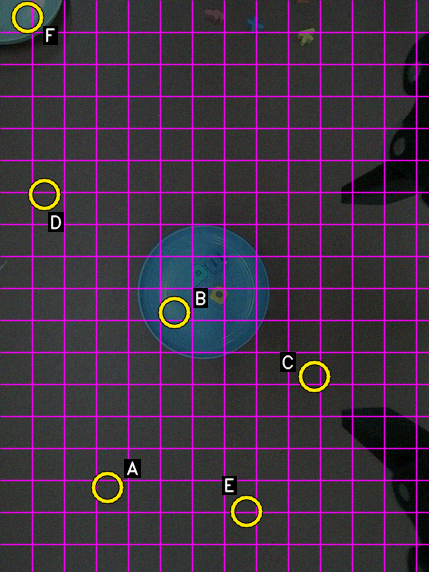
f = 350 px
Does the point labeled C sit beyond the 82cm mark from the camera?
No

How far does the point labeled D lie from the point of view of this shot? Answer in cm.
50.0cm

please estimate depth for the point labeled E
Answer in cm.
52.8cm

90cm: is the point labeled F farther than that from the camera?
No

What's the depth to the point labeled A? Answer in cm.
49.0cm

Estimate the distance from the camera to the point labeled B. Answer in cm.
52.2cm

